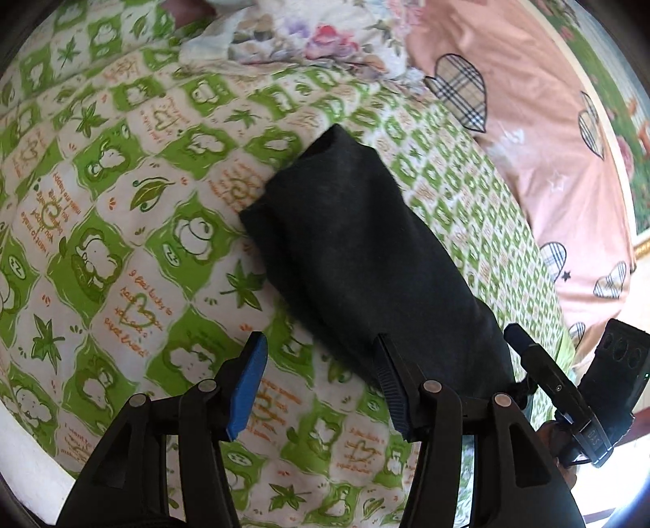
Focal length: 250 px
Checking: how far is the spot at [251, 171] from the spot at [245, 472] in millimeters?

175

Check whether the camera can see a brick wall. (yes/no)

No.

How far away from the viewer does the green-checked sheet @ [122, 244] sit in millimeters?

92

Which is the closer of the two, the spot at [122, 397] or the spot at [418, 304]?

spot at [122, 397]

